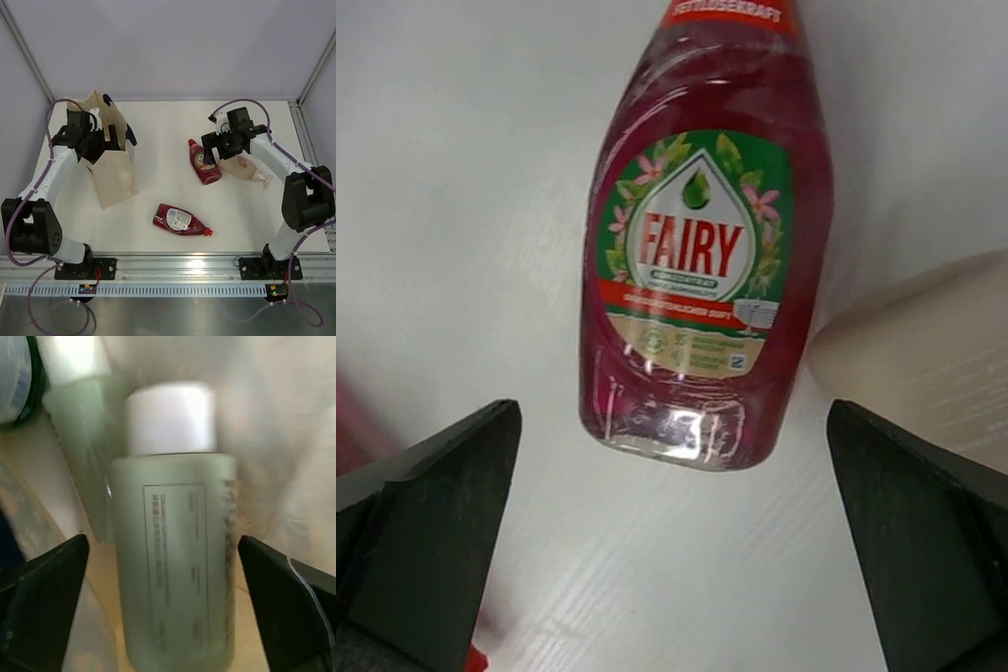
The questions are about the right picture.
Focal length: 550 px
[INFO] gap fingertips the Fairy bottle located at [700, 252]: 0.065 meters
